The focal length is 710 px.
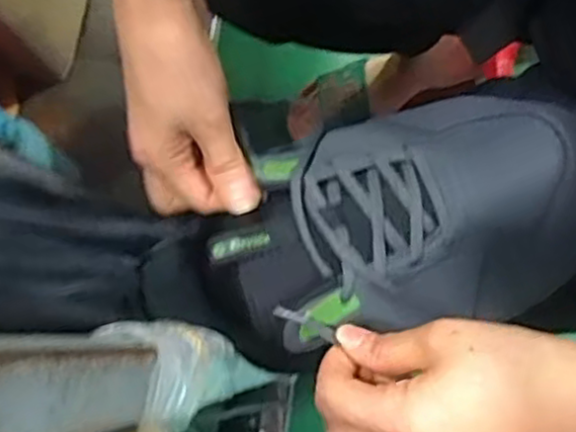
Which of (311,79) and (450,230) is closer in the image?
(450,230)

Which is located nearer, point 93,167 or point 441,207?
point 441,207

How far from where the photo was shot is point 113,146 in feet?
2.807

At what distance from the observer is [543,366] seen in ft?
0.963

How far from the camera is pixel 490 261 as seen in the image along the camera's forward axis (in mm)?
387

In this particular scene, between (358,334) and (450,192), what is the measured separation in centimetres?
9.6

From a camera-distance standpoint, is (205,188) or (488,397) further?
(205,188)

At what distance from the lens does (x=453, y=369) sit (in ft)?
0.989

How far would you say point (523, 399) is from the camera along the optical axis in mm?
289

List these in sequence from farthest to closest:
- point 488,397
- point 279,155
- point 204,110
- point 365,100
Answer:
1. point 365,100
2. point 279,155
3. point 204,110
4. point 488,397

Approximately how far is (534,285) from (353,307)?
0.105 meters

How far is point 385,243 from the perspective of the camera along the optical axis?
1.268 feet

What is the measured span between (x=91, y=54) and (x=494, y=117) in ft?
1.893

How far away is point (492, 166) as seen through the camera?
0.386 m

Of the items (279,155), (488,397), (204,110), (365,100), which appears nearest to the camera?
(488,397)

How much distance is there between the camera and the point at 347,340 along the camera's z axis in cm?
35.4

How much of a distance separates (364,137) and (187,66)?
0.412ft

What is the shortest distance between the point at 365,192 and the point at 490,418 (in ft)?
0.481

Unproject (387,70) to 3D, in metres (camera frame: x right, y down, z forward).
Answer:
(0.118, -0.171, 0.823)

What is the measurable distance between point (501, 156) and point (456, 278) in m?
0.072

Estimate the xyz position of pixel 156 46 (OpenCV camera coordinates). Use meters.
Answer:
(-0.062, -0.082, 0.346)

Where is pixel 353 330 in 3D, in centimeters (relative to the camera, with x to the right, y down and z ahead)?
(3.3, 5.7, 35.6)

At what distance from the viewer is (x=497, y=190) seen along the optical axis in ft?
1.250
